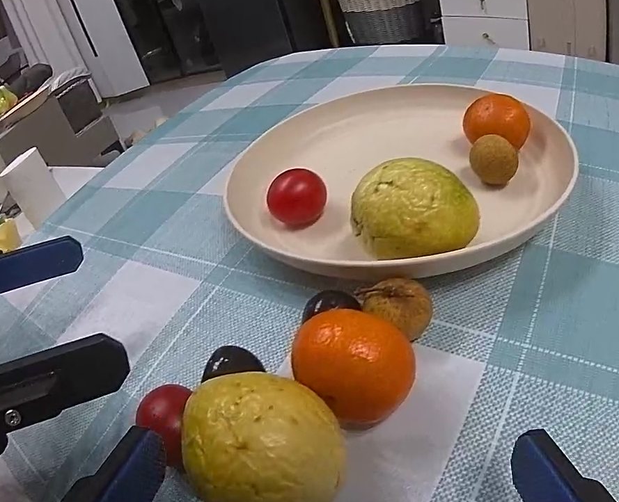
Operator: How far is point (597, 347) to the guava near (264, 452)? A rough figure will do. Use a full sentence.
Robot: As the crow flies, point (597, 347) to the guava near (264, 452) is 0.14 meters.
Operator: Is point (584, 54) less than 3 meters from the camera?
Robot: yes
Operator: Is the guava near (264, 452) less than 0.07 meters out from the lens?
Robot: no
